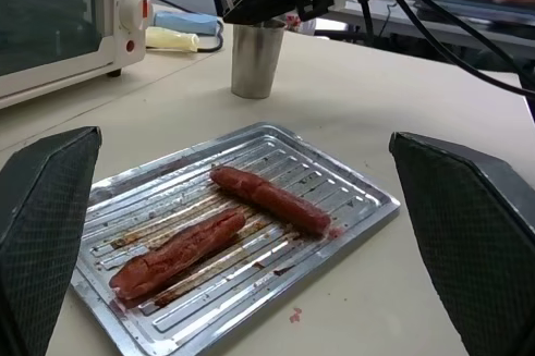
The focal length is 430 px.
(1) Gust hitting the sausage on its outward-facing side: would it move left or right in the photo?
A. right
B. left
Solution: A.
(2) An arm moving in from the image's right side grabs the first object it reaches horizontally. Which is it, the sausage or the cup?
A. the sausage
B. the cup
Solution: B.
